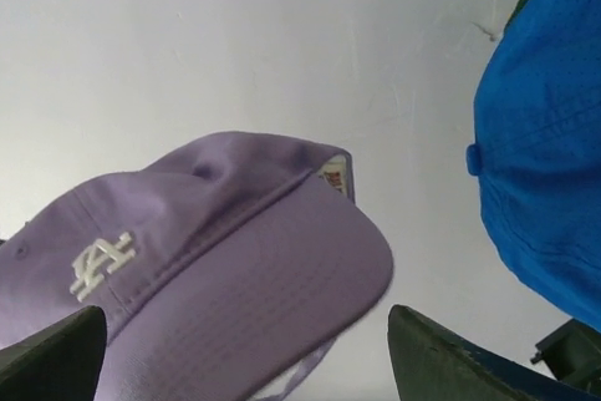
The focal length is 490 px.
(1) How much space is there between your fingertips and the blue hat at (561, 158) (millimetres)? Number only.
Solution: 131
